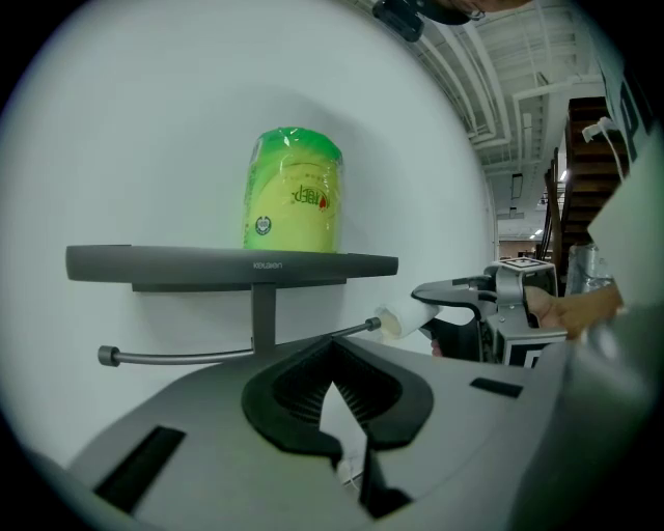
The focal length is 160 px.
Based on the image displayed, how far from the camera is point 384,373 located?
0.060 meters

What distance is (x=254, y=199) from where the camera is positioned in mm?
106

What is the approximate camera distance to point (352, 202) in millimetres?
236

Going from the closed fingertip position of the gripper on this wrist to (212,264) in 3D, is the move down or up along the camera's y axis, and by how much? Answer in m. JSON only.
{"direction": "up", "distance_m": 0.053}

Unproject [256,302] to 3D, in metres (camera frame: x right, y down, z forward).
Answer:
(-0.052, 0.026, 0.101)

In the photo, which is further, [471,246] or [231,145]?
[471,246]

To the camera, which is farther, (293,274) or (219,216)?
(219,216)

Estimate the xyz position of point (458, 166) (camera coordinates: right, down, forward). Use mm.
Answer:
(559, -434, 511)

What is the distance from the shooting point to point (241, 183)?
0.151 m

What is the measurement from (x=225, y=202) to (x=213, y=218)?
0.071 feet

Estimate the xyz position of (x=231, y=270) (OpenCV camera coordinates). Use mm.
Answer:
(-56, 3, 80)

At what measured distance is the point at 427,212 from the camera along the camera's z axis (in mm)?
363

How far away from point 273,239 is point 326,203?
0.161 ft

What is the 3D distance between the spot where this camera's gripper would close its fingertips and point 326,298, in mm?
120

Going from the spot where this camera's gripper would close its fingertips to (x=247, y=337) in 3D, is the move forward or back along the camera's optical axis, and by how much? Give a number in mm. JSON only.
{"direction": "forward", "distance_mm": 58}

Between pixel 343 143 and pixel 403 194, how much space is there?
16.6 centimetres

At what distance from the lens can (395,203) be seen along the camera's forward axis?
292 millimetres

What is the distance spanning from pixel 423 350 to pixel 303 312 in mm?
463

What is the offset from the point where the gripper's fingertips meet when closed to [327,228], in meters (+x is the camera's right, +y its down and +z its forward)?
(-0.011, -0.082, 0.013)

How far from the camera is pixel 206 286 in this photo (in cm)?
13.8

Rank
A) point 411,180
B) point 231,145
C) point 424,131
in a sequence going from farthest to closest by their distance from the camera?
point 424,131 → point 411,180 → point 231,145

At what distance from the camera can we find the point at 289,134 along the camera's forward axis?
99mm

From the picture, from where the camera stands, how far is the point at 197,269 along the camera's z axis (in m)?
0.069

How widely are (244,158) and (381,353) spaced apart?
0.227m

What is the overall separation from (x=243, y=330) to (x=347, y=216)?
0.695 feet

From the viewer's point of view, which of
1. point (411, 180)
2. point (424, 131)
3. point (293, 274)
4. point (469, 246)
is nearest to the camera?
point (293, 274)

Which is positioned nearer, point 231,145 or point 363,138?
point 231,145
